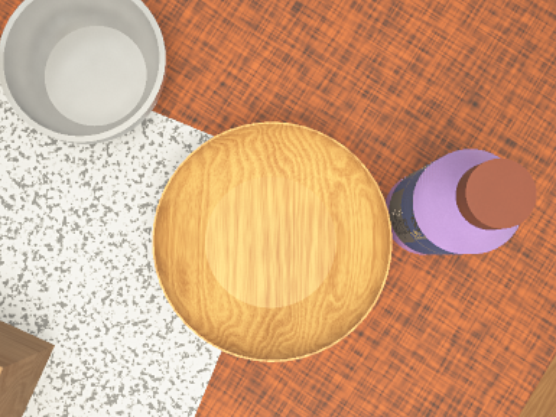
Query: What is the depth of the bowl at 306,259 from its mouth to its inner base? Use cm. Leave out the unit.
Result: 2.9
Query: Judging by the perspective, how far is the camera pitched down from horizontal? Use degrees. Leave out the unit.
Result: 85
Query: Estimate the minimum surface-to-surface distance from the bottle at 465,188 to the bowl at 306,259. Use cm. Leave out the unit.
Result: 0.5
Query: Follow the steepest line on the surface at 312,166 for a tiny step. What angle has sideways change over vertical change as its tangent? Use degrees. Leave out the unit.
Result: 53
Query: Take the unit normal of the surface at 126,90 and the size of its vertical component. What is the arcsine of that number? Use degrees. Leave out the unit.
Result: 90
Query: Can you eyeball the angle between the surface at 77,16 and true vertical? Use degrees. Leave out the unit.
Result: 38
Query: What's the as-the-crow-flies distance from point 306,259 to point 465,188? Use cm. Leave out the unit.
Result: 12.4
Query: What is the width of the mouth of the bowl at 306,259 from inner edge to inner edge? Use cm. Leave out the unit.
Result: 12.9
